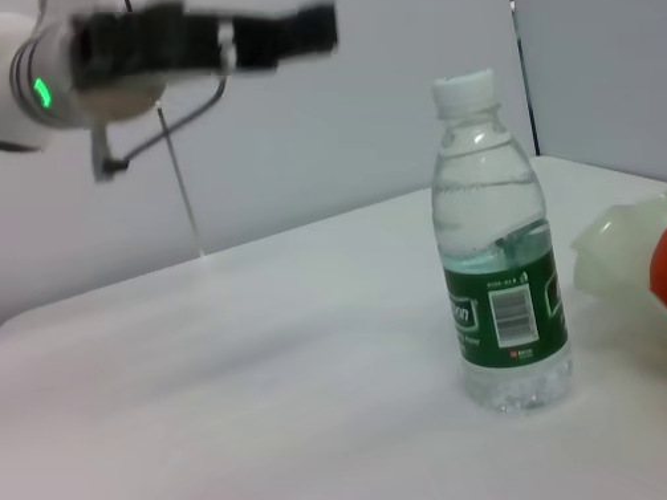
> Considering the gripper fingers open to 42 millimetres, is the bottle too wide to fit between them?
yes
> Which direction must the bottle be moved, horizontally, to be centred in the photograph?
left
